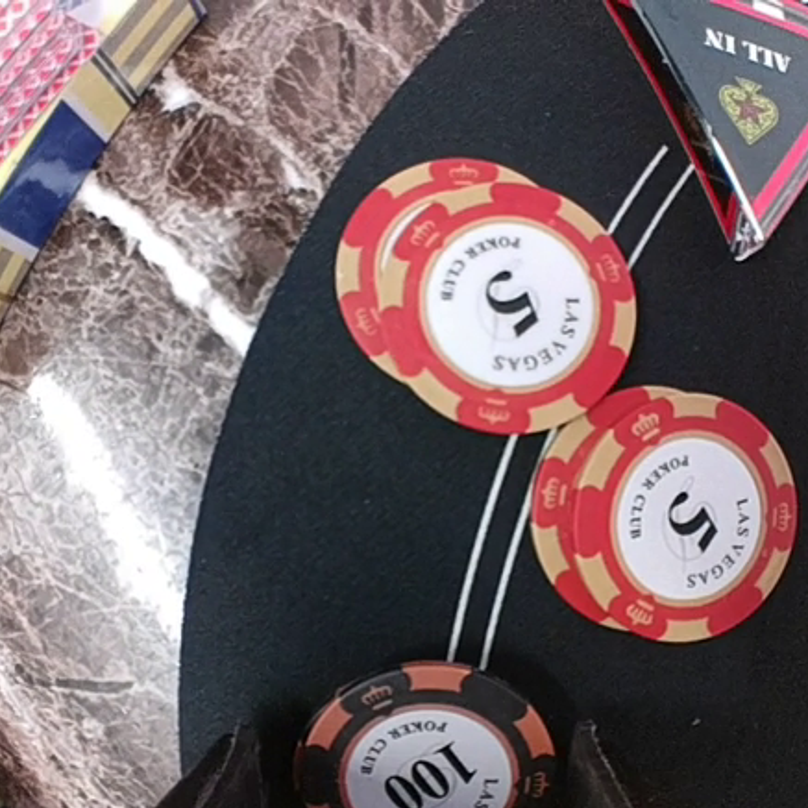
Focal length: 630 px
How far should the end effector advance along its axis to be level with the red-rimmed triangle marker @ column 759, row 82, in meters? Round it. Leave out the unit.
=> 0.05
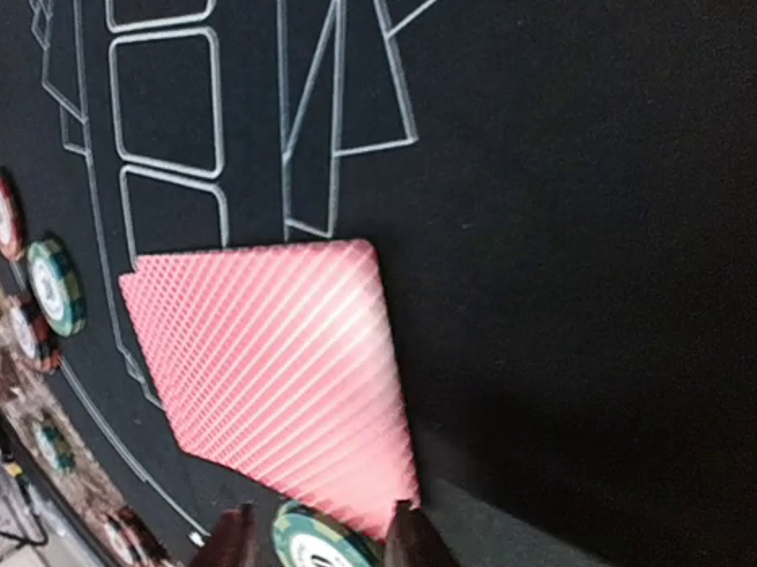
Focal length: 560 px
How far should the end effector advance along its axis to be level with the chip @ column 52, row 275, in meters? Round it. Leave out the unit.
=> 0.11
